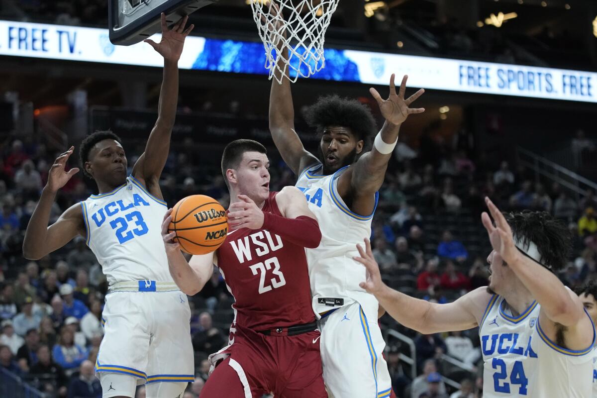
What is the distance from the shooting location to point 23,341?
11266 mm

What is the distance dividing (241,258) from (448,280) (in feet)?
35.5

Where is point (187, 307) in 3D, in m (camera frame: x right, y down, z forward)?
(-0.74, 0.72, 5.29)

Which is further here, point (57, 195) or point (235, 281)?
point (57, 195)

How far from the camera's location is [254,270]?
466cm

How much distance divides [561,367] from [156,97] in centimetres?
2309

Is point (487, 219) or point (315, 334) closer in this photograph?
point (487, 219)

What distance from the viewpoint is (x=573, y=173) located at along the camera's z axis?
76.4 ft

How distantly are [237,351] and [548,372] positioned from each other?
5.61 ft

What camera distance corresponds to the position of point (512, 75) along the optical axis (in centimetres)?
2094

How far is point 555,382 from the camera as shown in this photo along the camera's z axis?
3.92 meters

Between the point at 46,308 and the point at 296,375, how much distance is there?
828 cm

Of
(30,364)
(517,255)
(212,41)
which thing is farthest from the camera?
(212,41)

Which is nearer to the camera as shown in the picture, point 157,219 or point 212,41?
point 157,219

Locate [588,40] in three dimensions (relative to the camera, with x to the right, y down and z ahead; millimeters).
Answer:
(9571, -5233, 26406)

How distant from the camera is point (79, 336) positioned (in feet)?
37.1

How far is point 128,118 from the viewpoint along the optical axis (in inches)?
729

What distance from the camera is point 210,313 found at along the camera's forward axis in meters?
12.8

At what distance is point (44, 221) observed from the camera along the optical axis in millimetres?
5215

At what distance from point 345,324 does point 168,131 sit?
5.83 ft

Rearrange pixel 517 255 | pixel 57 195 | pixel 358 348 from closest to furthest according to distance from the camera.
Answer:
1. pixel 517 255
2. pixel 358 348
3. pixel 57 195

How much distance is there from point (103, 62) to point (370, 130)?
1250 centimetres

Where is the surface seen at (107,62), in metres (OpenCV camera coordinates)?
(-4.03, -2.87, 16.88)
